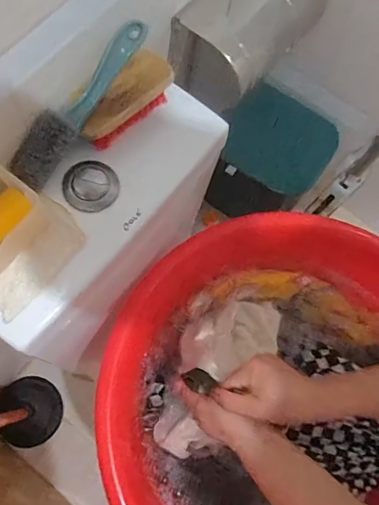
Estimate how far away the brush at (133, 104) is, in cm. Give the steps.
Edge pixels: (164, 58), (97, 148)
Real size parallel to the image plane ≈ 12.1 cm
Size in pixels = √((164 - 97)² + (148 - 58)²) = 112 px
Focal length ≈ 410 px
Distance = focal length × real size / size in pixels = 410 × 12.1 / 112 = 44.3 cm
